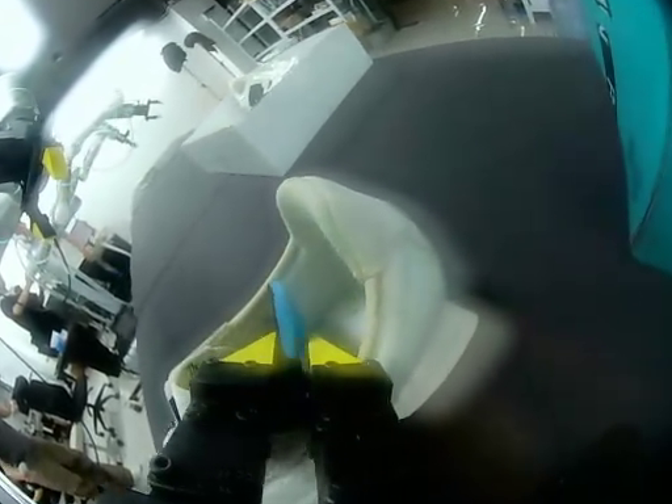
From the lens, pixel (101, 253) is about 294.3 cm away.
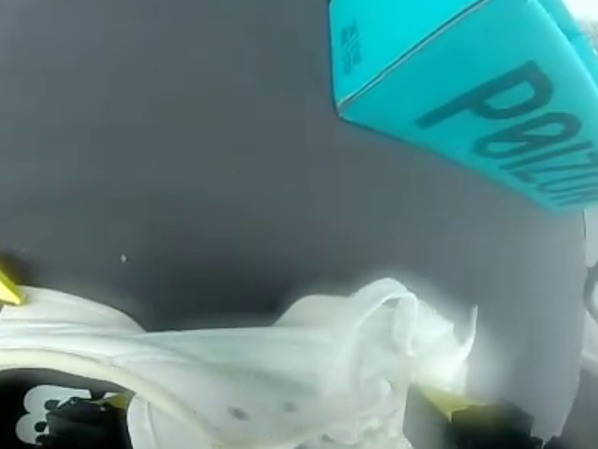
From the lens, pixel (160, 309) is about 15.4 cm away.
